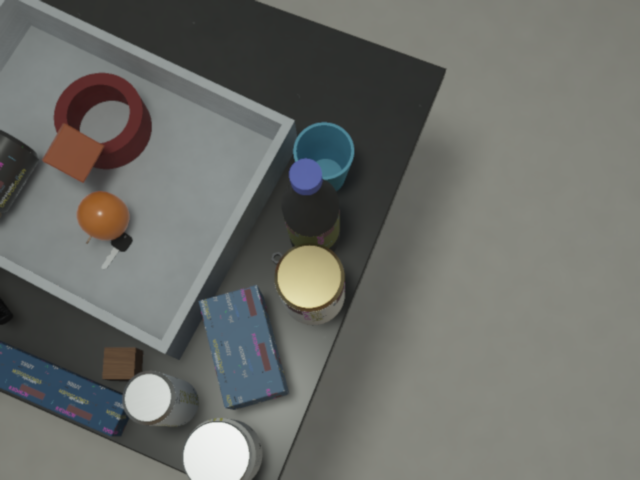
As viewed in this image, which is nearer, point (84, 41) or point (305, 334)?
point (305, 334)

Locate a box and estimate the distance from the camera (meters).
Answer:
(243, 348), 0.830 meters

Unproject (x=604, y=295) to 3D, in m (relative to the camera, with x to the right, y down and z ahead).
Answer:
(0.562, 0.110, 1.528)

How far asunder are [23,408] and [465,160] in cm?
101.4

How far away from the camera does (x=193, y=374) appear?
89.9cm

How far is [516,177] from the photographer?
159.3cm

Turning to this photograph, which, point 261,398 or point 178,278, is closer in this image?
point 261,398

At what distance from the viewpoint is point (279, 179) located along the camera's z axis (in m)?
0.954

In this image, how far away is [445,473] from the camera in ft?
4.777

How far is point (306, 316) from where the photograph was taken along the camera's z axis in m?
0.839

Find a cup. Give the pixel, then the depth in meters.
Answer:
[326, 151], 0.935 meters

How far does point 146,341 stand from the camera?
835mm

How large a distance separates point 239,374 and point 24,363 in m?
0.250

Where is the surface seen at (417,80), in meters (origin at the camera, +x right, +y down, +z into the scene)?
(0.123, -0.202, 0.980)

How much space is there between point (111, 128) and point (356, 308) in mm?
711

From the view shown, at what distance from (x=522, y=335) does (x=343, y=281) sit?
808 mm

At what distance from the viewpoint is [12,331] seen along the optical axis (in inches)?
36.14

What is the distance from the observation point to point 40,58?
1.001 m

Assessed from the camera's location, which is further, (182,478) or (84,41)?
(182,478)
